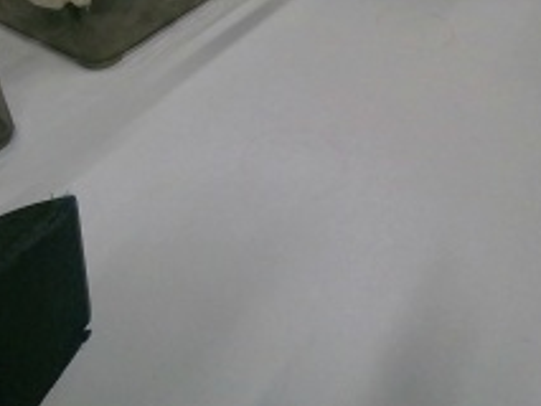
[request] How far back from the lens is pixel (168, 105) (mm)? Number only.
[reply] 223
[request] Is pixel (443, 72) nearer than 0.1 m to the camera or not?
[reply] No
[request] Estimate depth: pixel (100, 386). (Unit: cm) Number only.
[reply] 15.0
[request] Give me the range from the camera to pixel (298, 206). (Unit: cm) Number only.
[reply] 19.3
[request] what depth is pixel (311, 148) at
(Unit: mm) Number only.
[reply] 212
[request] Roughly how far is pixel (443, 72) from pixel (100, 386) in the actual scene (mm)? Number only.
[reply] 195
